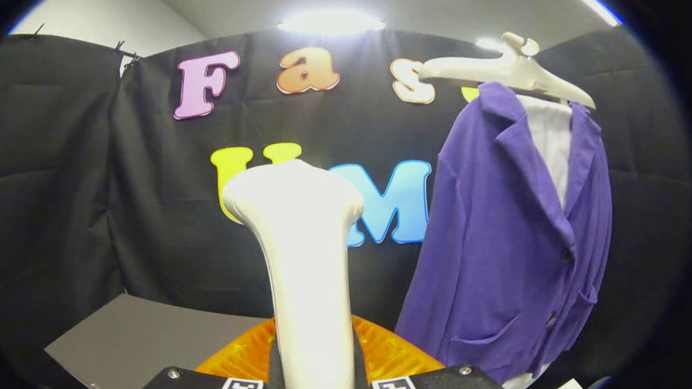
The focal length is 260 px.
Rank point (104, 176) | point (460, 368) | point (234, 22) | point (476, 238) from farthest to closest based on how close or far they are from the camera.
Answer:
point (234, 22), point (104, 176), point (476, 238), point (460, 368)

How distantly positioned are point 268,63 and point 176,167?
55.1 cm

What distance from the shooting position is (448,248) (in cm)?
30.3

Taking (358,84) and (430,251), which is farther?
(358,84)

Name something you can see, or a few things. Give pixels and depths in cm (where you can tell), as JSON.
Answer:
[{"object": "white garment steamer", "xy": [306, 284], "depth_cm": 11.0}, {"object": "white hanger", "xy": [513, 69]}, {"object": "purple jacket", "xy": [513, 244], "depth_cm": 28.2}]

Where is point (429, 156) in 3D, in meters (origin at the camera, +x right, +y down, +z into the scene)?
(0.296, -0.156, 0.866)

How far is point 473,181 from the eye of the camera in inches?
11.59

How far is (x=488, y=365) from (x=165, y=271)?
39.30 inches

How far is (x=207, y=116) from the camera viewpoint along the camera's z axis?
30.15 inches

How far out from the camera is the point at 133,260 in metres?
0.69

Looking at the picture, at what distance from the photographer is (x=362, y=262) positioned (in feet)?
2.80

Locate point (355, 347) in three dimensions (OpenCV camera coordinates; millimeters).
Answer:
(7, 81, 100)

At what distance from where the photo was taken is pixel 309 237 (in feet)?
0.39

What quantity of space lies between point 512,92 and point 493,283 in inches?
11.68

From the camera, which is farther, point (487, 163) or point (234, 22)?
point (234, 22)

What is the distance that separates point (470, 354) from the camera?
270 mm

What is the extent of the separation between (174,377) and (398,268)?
0.89 m

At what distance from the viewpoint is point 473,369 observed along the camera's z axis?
0.208 ft
